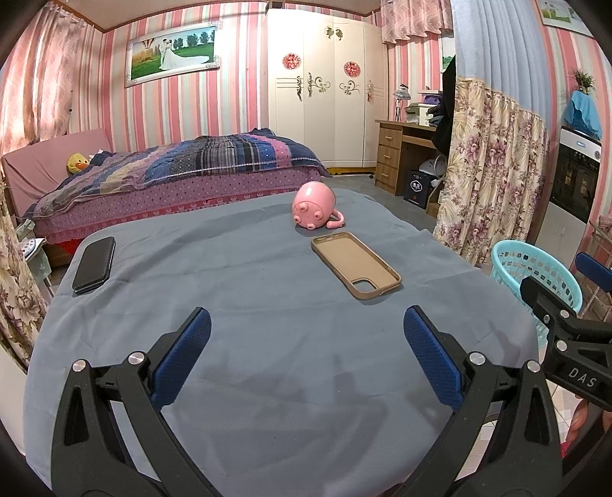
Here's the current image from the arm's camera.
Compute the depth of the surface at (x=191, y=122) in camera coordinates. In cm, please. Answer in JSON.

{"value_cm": 255.0}

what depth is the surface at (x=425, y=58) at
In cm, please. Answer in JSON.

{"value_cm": 180.3}

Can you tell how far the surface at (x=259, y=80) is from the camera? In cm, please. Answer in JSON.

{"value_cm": 255.9}

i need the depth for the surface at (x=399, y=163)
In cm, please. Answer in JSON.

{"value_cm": 206.3}

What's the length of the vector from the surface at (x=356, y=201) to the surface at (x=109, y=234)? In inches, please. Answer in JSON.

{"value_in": 23.4}

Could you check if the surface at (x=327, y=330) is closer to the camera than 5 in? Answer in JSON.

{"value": false}

